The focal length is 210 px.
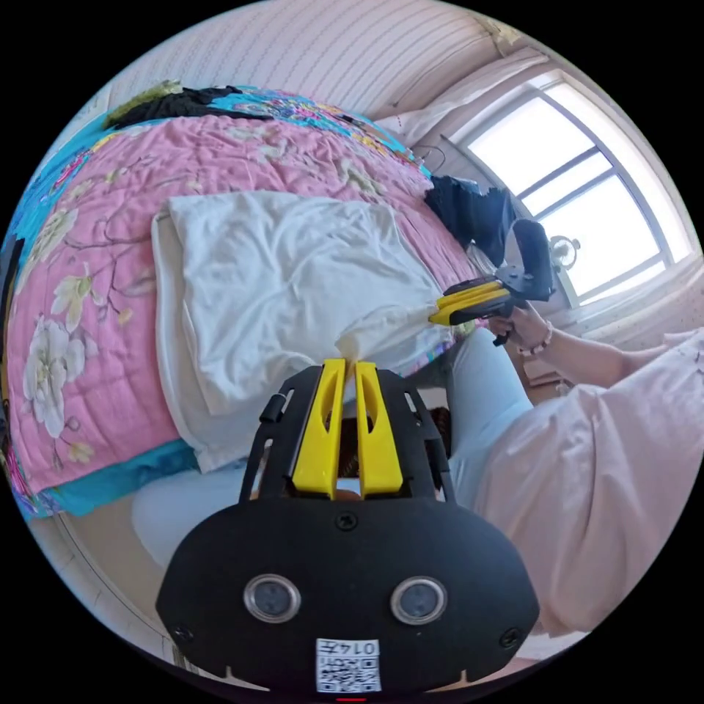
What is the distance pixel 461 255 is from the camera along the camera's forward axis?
2.120ft

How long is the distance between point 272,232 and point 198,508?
369 mm

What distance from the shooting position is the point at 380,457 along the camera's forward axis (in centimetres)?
6.8

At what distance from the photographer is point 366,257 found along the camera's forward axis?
32.6cm

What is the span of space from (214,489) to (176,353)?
16.2 centimetres

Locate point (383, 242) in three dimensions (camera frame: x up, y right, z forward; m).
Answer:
(0.236, 0.060, 0.380)

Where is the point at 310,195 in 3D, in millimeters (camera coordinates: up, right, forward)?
(318, -86, 324)

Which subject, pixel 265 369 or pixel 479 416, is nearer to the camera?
pixel 265 369

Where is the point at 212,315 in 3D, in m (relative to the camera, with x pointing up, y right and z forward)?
(0.046, -0.152, 0.188)

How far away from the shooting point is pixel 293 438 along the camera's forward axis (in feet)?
0.24

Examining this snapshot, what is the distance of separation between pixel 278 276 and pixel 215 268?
0.08m

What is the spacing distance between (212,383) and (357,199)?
50.0 centimetres

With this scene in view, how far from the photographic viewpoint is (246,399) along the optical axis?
0.666ft

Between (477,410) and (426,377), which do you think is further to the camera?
(426,377)

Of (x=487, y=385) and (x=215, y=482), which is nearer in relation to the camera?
(x=215, y=482)

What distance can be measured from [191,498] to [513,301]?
45.1 centimetres

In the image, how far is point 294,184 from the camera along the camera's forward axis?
312 millimetres

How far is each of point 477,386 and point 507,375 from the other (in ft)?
0.28

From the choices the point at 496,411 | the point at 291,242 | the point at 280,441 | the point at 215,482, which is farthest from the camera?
the point at 496,411

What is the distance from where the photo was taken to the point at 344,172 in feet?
1.46

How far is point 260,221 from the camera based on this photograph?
0.794 ft

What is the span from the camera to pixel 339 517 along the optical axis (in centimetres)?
4.7

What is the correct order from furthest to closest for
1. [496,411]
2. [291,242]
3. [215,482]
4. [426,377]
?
[426,377]
[496,411]
[291,242]
[215,482]
